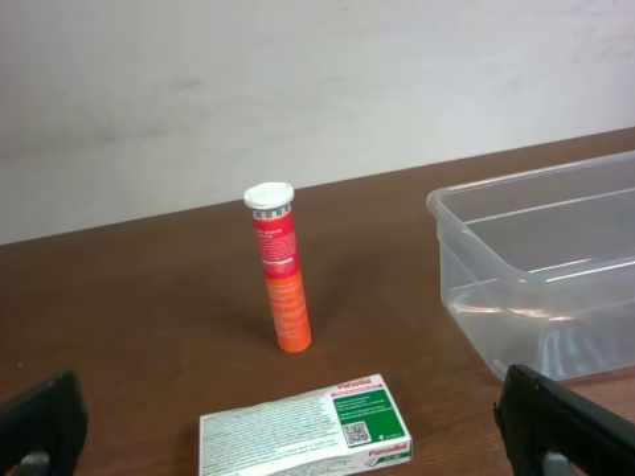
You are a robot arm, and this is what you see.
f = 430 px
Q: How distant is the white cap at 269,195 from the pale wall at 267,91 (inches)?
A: ~13.2 in.
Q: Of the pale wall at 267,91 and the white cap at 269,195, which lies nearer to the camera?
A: The white cap.
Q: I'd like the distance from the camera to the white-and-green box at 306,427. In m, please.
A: ~0.252 m.
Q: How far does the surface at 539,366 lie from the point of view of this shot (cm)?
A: ~28.1 cm.
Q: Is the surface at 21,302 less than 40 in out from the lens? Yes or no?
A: Yes.
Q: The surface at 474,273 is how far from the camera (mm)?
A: ~287 mm.
